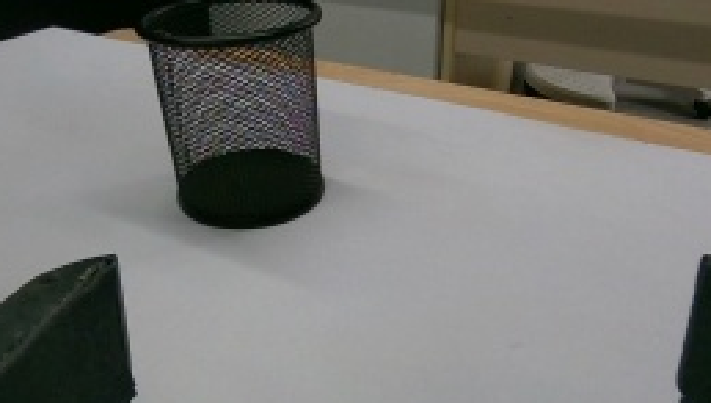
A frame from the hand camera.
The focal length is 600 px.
Input: i need the depth for the point at <246, 316>
Reply in plain English.
Output: Approximately 25.3 cm.
Input: depth of the point at <450, 241>
Reply in plain English.
Output: Looks like 30.1 cm.
Input: Range to the point at <555, 280>? Reply in plain English.
Output: That's 27.2 cm.
Input: Distance from the point at <555, 280> to the point at <348, 17>? Reply in plain English.
Output: ~147.3 cm
Input: How big is the depth gap between the point at <574, 180> and the point at <243, 95>? Reply in plain English.
Output: The gap is 7.2 cm.
Input: What distance separates the point at <348, 17> from the camera? Reply in plain English.
Output: It's roughly 164.3 cm from the lens.
